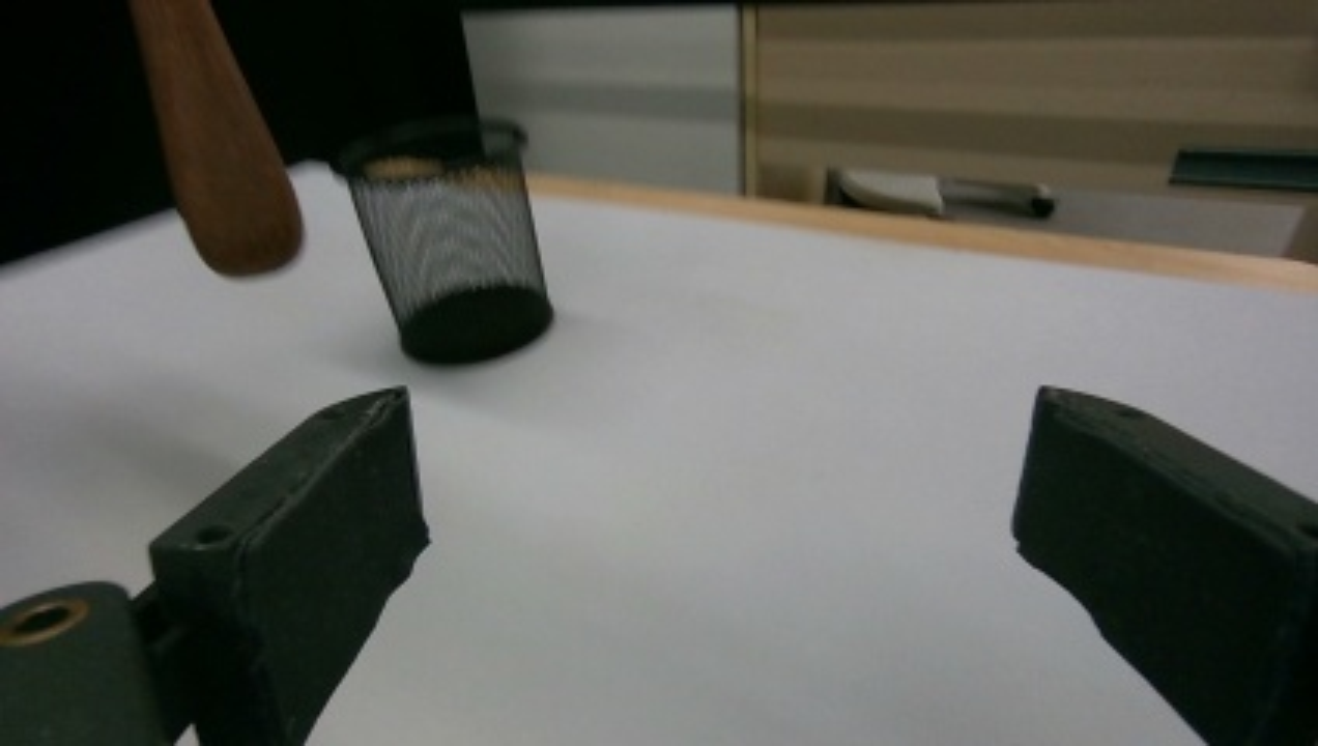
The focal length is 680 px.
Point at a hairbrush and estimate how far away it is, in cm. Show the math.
Position in the image: (219, 141)
Endpoints: (162, 151), (260, 112)
Size in pixels = sqrt((260 - 162)**2 + (151 - 112)**2) = 105 px
True size ~ 2.7 cm
Depth = focal length * true size / size in pixels = 680 * 2.7 / 105 = 17.5 cm
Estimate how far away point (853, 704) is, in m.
0.181
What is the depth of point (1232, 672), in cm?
6.7
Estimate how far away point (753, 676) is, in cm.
19.0
